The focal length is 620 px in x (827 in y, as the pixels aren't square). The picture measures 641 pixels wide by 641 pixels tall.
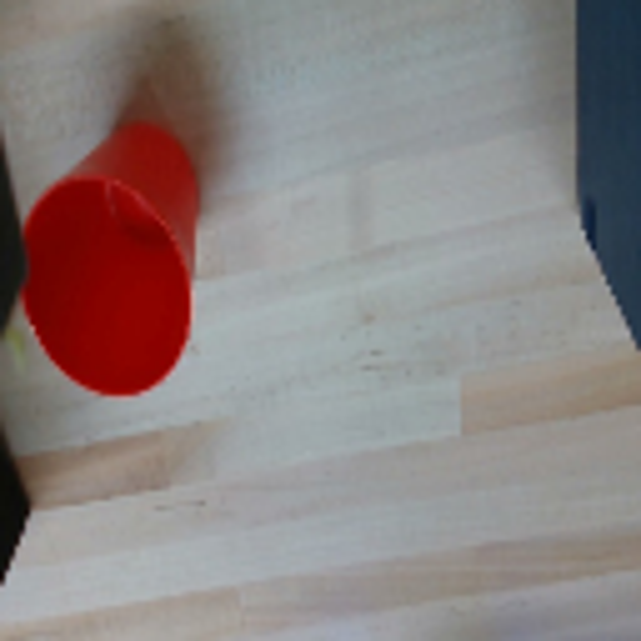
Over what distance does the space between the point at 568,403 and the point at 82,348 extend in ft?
0.950

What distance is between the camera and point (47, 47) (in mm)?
320

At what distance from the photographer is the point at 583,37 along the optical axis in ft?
1.004

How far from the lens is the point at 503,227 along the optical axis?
35.4cm

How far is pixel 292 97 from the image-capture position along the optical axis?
32.9cm

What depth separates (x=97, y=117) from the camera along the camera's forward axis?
0.332 metres

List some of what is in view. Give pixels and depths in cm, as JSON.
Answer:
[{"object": "table", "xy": [378, 378], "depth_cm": 39.0}, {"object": "red cup", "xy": [112, 257], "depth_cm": 33.7}]

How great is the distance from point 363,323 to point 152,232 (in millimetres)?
129

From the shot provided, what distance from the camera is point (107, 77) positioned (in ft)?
1.067

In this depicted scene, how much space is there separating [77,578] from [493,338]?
0.317 metres

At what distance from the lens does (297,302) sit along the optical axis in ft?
1.217

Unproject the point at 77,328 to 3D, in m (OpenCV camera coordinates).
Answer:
(-0.115, 0.003, 0.293)

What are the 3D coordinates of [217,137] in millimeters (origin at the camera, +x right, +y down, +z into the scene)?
(-56, -74, 336)

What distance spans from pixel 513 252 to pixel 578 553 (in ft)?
0.617

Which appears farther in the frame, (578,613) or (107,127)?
(578,613)

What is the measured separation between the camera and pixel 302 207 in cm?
35.0
